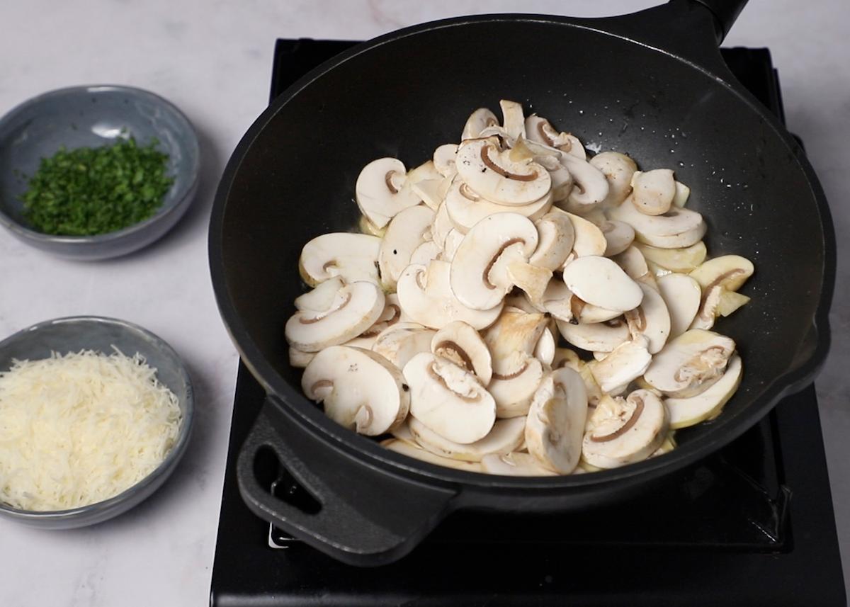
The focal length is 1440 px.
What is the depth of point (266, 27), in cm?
96.6
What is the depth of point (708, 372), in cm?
67.7
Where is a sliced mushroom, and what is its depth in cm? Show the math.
Position in the image: (476, 450)
Edges: (418, 442), (523, 437)
Size in the image = sqrt((523 - 418)^2 + (442 - 437)^2) = 105 px
True size ≈ 4.8 cm
Depth = focal length * true size / size in the image = 1440 * 4.8 / 105 = 65.8 cm
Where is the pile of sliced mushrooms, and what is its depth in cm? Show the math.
Position in the image: (517, 308)
Edges: (296, 301), (741, 304)
Size in the image = sqrt((741 - 296)^2 + (304 - 301)^2) = 445 px
True size ≈ 21.1 cm
Depth = focal length * true size / size in the image = 1440 * 21.1 / 445 = 68.3 cm
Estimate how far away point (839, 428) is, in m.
0.786
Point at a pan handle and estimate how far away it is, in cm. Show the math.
Position in the image: (333, 494)
Edges: (239, 451), (423, 536)
Size in the image = sqrt((423 - 239)^2 + (536 - 451)^2) = 203 px
True size ≈ 8.3 cm
Depth = focal length * true size / size in the image = 1440 * 8.3 / 203 = 58.9 cm
